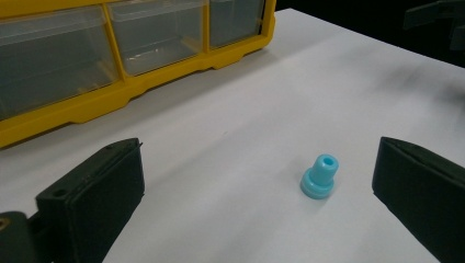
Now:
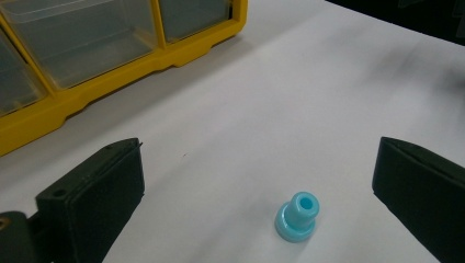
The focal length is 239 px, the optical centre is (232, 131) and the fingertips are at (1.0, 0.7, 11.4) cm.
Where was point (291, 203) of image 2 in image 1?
[316, 162]
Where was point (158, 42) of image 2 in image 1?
[203, 47]
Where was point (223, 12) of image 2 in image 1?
[253, 29]
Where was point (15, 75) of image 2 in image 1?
[95, 64]
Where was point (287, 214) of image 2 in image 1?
[312, 172]
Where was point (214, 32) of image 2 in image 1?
[246, 43]
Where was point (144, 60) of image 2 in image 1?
[191, 60]
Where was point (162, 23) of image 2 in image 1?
[209, 32]
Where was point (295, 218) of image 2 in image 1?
[319, 173]
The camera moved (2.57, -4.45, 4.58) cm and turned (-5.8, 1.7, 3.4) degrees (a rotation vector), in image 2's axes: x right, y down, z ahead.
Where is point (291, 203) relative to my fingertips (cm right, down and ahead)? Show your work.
In image 1: (316, 162)
Lens distortion: small
Corrected for the turn = (316, 162) rotated by (5.8, -1.7, -3.4) degrees = (309, 133)
Parallax in y = 133 − 203 = -70 px
Pixels from centre = 133 − 131 = 2 px
Depth = (focal length × move down − pixels from centre × move ahead) / parallax = (239 × (-4.45) − 2 × 4.58) / (-70) = (-1063.55 − 9.16) / (-70) = -1072.71 / (-70) = 15.3 cm
Right of the camera = (x − centre x) × depth / focal length = (291 − 232) × 15.3 / 239 = 3.8 cm
Down from the camera = (y − centre y) × depth / focal length = (203 − 131) × 15.3 / 239 = 4.6 cm
From the fingertips = (right, down, depth) − fingertips = (3.8, 4.6, 15.3) − (1.0, 0.7, 11.4) = (2.8, 3.9, 3.9) cm
Would closing now pinch that exact spot? no
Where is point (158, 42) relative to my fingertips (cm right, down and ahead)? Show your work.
In image 1: (203, 47)
Lens distortion: small
Corrected for the turn = (203, 47) rotated by (5.8, -1.7, -3.4) degrees = (188, 20)
Parallax in x = 188 − 158 = 30 px
Pixels from centre = 188 − 232 = -44 px
Depth = (focal length × move right − pixels from centre × move ahead) / parallax = (239 × 2.57 − (-44) × 4.58) / 30 = (614.23 − (-201.52)) / 30 = 815.75 / 30 = 27.2 cm
Right of the camera ≈ -8.5 cm
Down from the camera ≈ -10.3 cm
From the fingertips = (right, down, depth) − fingertips = (-8.5, -10.3, 27.2) − (1.0, 0.7, 11.4) = (-9.5, -11.0, 15.8) cm
Would closing now pinch that exact spot? no
